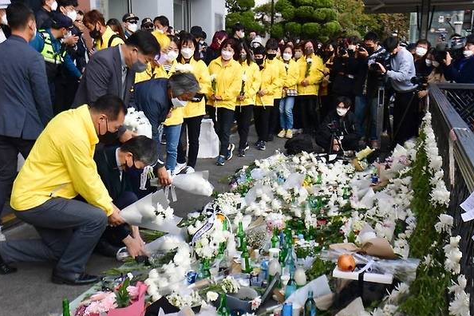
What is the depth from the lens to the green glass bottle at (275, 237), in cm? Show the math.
Edges: (275, 227), (275, 247)
Real size parallel to the image plane ≈ 15.7 cm
Size in the image = 247 - 227 = 20 px
Focal length ≈ 570 px
Distance from the camera = focal length × real size / size in the image = 570 × 15.7 / 20 = 447.4 cm
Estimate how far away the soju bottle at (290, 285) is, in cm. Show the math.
Edges: (293, 276), (284, 298)
Real size parallel to the image plane ≈ 15.2 cm
Size in the image = √((293 - 284)² + (298 - 276)²) = 24 px
Distance from the camera = focal length × real size / size in the image = 570 × 15.2 / 24 = 361.0 cm
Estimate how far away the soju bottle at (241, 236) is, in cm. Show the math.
Edges: (239, 222), (243, 250)
Real size parallel to the image plane ≈ 24.0 cm
Size in the image = √((243 - 239)² + (250 - 222)²) = 28 px
Distance from the camera = focal length × real size / size in the image = 570 × 24.0 / 28 = 488.6 cm
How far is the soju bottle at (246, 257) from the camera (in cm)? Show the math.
Edges: (244, 242), (248, 273)
Real size parallel to the image plane ≈ 23.0 cm
Size in the image = √((248 - 244)² + (273 - 242)²) = 31 px
Distance from the camera = focal length × real size / size in the image = 570 × 23.0 / 31 = 422.9 cm
